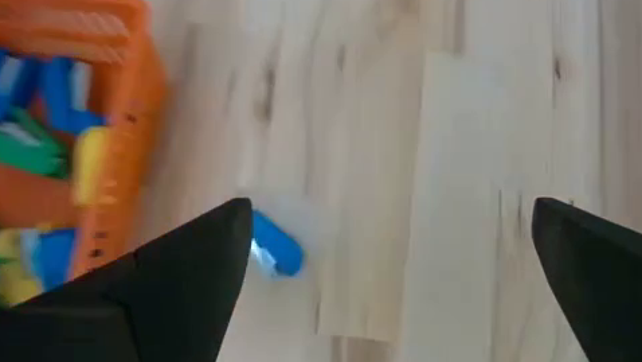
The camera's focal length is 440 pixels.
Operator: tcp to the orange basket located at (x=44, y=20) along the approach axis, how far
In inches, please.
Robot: 4.1
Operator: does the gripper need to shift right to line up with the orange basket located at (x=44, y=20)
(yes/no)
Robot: no
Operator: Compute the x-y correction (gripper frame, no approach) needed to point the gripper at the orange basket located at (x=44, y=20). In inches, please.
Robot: left 6.0, up 1.6
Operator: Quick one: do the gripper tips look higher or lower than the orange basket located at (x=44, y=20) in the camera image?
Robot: lower
